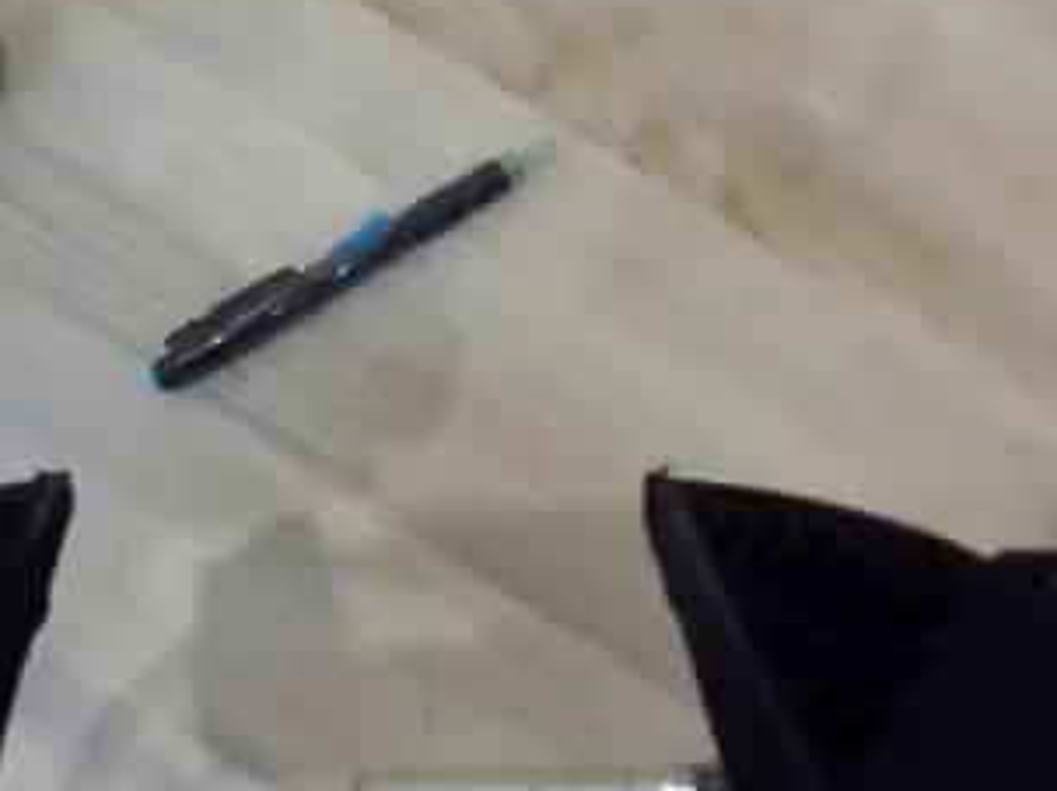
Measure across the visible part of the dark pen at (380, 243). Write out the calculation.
Actual span ≈ 14.5 cm
Endpoints: (154, 373), (549, 147)
Span in pixels = √((549 - 154)² + (373 - 147)²) = 455 px
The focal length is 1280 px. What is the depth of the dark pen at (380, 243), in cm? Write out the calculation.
Distance from the camera = focal length × actual span / span in pixels = 1280 × 14.5 / 455 = 40.8 cm
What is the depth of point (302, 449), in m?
0.407
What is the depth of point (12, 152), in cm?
41.6
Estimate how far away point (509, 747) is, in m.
0.398
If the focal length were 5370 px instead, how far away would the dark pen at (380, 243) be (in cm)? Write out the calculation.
Distance from the camera = focal length × actual span / span in pixels = 5370 × 14.5 / 455 = 171.1 cm
